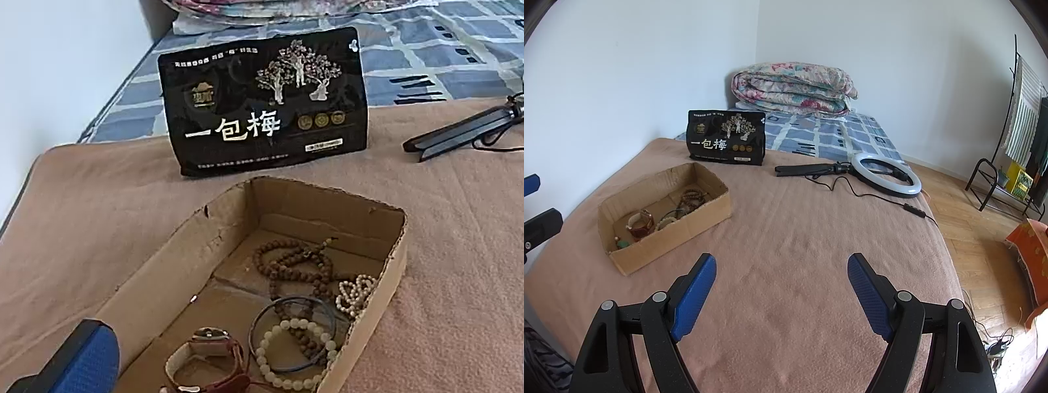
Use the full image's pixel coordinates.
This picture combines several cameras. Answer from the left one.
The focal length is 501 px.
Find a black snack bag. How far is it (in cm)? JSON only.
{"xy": [268, 113], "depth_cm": 57.7}
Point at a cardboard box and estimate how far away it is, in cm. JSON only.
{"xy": [365, 324], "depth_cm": 34.2}
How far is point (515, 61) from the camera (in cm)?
86.6
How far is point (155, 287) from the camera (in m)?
0.39
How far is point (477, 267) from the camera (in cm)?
42.8
